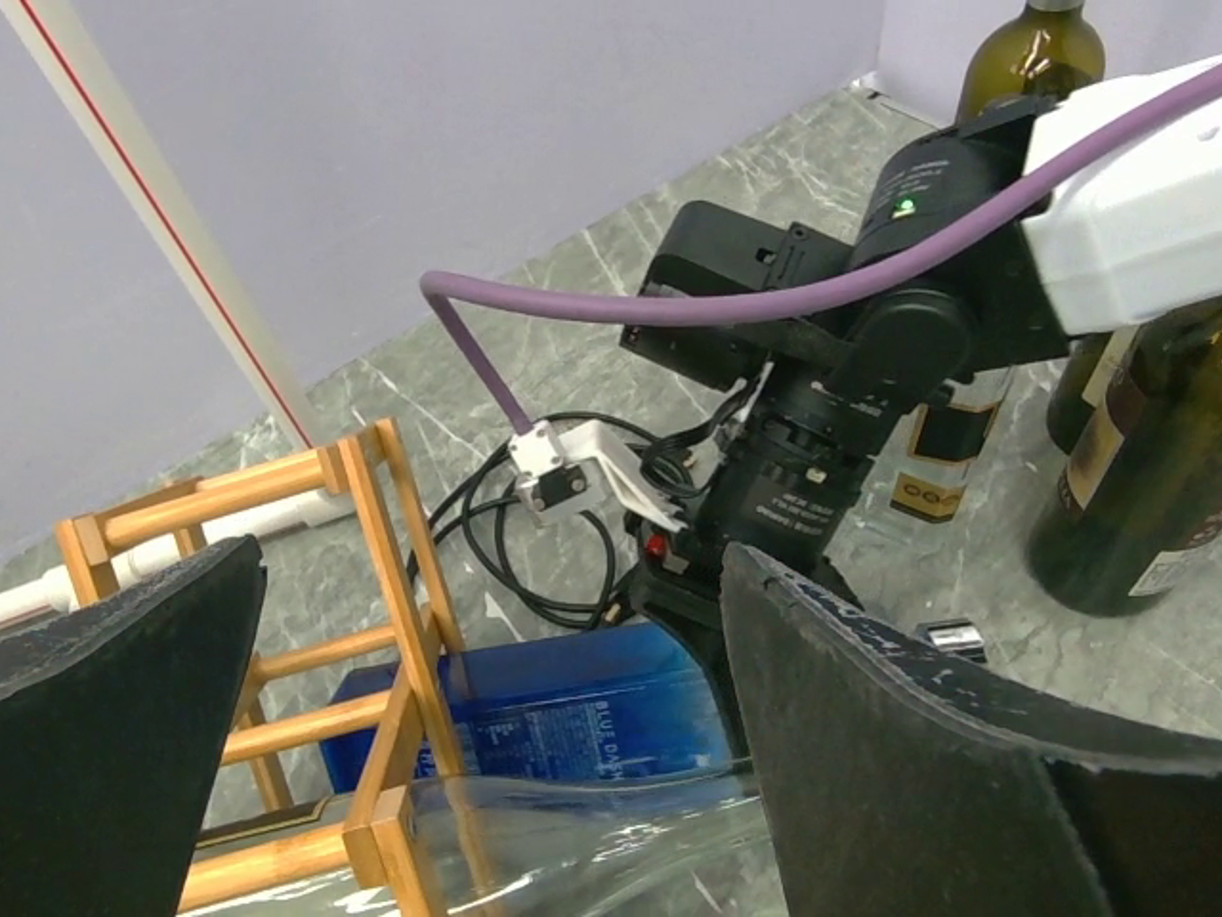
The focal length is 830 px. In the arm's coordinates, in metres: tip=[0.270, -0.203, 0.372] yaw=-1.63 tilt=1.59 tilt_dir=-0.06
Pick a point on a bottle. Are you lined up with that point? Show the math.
Bottle: at (1219, 396)
Spot straight below the gripper: (598, 862)
Offset right in the image ≈ 0.267 m
Offset up in the image ≈ 0.158 m
Image right, in the arm's axes = (cos(yaw), sin(yaw)) = (cos(-1.63), sin(-1.63)) = (-0.059, -0.998)
Image up, in the arm's axes = (-sin(yaw), cos(yaw)) = (0.998, -0.059)
Move = offset right × image right + offset up × image up = 0.267 × (-0.059, -0.998) + 0.158 × (0.998, -0.059) = (0.142, -0.276) m
Target = tip + move = (0.270, -0.203) + (0.142, -0.276) = (0.412, -0.479) m
Length of the move = √(0.142² + (-0.276)²) = 0.310 m
Lined up (within 0.02 m)? 0.310 ≥ 0.02, so no
